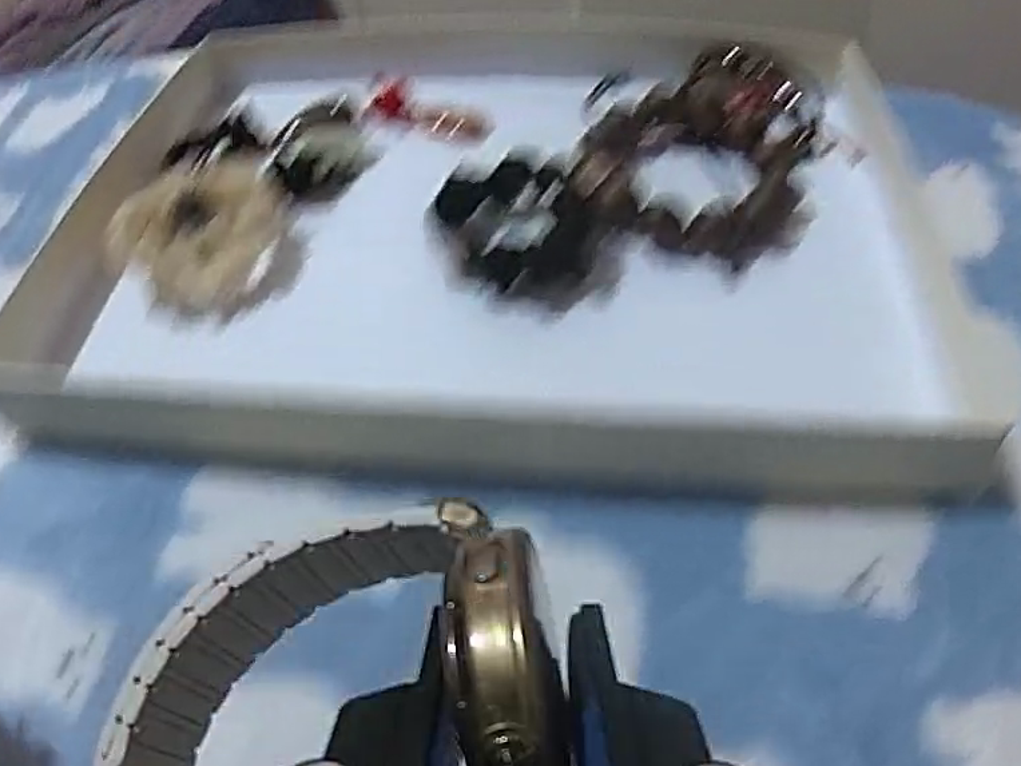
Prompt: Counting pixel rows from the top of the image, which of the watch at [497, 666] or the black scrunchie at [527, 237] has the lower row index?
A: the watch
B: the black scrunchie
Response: B

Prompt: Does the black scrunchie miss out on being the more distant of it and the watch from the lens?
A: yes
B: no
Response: B

